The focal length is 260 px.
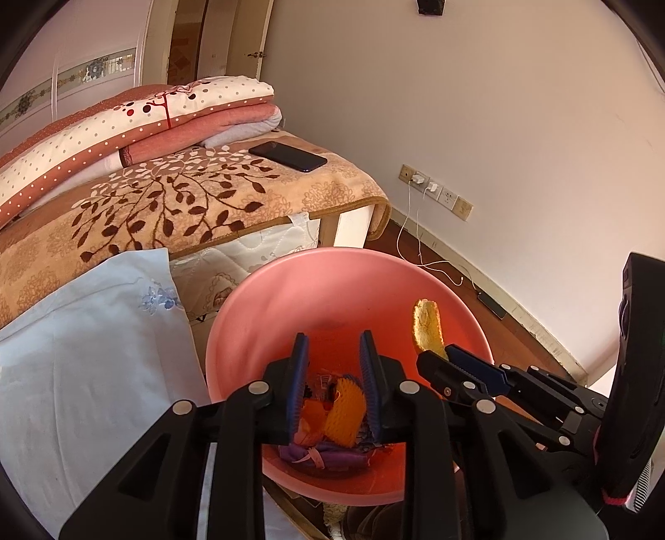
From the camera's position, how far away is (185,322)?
213 millimetres

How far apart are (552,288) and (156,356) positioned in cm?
131.7

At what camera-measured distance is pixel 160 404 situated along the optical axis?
136mm

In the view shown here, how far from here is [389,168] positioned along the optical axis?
1.30 meters

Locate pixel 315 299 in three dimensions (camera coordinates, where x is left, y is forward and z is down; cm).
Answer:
(1.9, 27.7, 2.8)

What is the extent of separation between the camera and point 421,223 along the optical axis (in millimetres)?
1271

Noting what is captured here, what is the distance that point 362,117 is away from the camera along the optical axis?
4.246 feet

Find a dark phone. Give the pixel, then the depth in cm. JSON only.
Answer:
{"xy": [288, 156], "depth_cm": 44.9}

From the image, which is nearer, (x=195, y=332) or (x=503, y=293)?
(x=195, y=332)

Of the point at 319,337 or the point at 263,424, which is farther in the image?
the point at 319,337

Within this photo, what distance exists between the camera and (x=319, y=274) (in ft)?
0.85

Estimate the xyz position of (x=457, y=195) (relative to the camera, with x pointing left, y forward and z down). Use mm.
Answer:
(-580, 1060, -367)

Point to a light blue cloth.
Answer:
[92, 345]

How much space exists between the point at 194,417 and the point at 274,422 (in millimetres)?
25

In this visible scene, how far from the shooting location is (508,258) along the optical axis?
0.97 m

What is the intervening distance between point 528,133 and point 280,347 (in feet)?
3.81

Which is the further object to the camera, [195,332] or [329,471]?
[195,332]

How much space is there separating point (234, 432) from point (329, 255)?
0.20 metres

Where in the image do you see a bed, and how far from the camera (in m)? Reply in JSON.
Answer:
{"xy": [208, 200], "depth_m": 0.325}

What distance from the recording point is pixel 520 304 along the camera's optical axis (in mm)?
979
